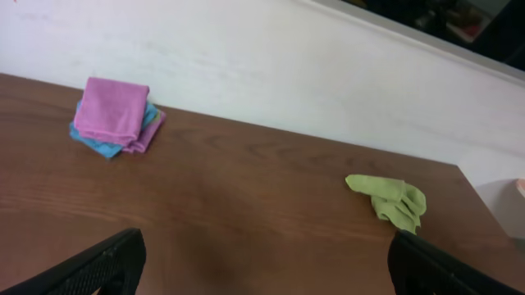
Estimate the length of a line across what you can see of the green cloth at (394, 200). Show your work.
Actual span ≈ 23.8 cm
Endpoints: (346, 177), (421, 214)
Span in pixels = √((421 − 346)² + (214 − 177)²) = 84 px
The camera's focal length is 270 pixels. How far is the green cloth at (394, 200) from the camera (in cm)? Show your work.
Depth = focal length × actual span ÷ span in pixels = 270 × 23.8 ÷ 84 = 76.5 cm
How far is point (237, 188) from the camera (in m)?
0.643
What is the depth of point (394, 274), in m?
0.091
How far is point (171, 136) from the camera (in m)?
0.680
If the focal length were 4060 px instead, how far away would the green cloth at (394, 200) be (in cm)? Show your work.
Depth = focal length × actual span ÷ span in pixels = 4060 × 23.8 ÷ 84 = 1150.3 cm
